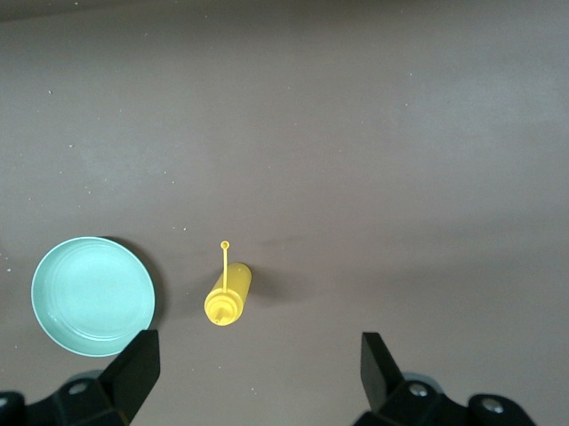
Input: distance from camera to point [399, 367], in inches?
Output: 22.6
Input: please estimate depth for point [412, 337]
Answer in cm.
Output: 56.8
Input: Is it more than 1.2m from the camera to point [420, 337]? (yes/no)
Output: No
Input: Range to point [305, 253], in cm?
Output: 55.5
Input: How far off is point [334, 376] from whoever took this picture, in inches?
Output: 22.8
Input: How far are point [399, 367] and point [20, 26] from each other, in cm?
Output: 81.4
